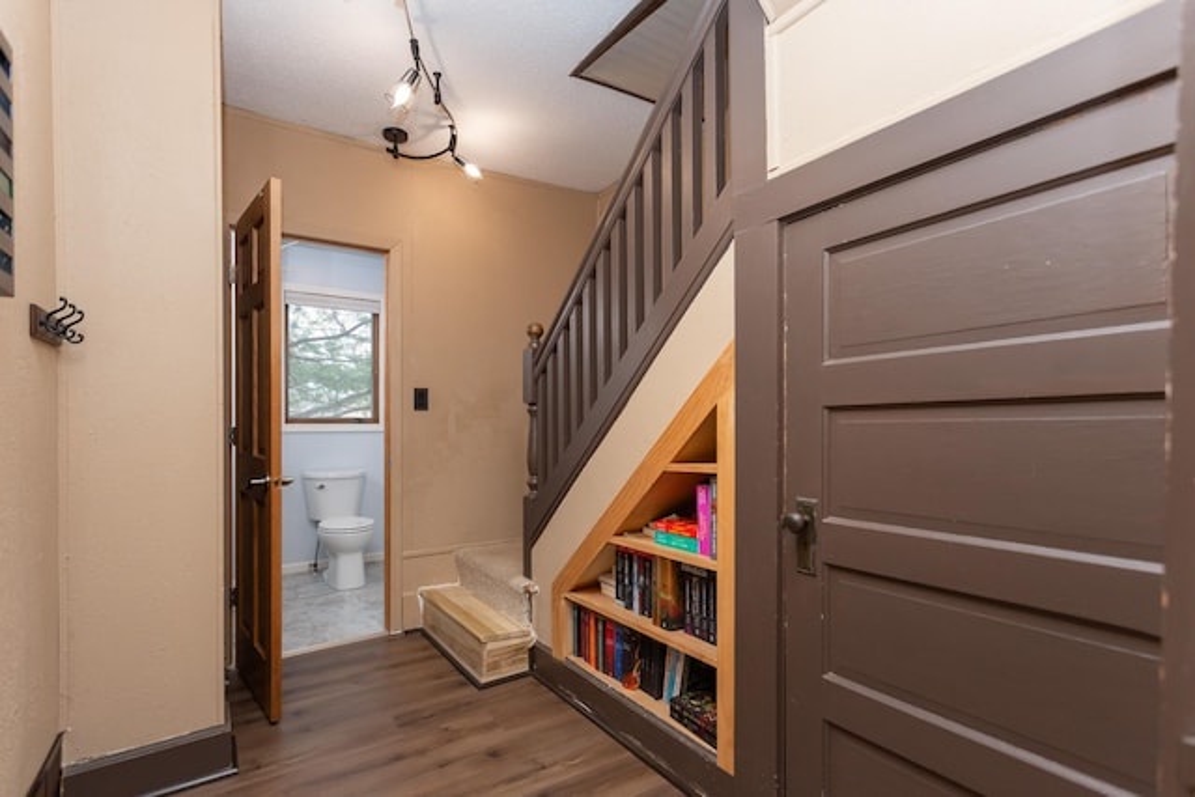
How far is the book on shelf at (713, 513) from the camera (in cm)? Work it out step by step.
Endpoints: (713, 478), (713, 559)
Real size ~ 25.6 cm
Size in pixels = 559 - 478 = 81 px
Focal length ~ 590 px
Depth = focal length * real size / size in pixels = 590 * 25.6 / 81 = 186.5 cm
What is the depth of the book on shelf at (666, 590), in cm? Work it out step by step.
Endpoints: (667, 559), (669, 630)
Real size ~ 25.5 cm
Size in pixels = sqrt((669 - 667)**2 + (630 - 559)**2) = 71 px
Depth = focal length * real size / size in pixels = 590 * 25.5 / 71 = 211.9 cm
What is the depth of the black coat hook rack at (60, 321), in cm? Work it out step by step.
Endpoints: (29, 317), (85, 317)
Real size ~ 15.2 cm
Size in pixels = 85 - 29 = 56 px
Depth = focal length * real size / size in pixels = 590 * 15.2 / 56 = 160.1 cm
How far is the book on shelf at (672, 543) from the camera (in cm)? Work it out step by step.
Endpoints: (652, 536), (698, 546)
Real size ~ 15.9 cm
Size in pixels = sqrt((698 - 652)**2 + (546 - 536)**2) = 47 px
Depth = focal length * real size / size in pixels = 590 * 15.9 / 47 = 199.6 cm
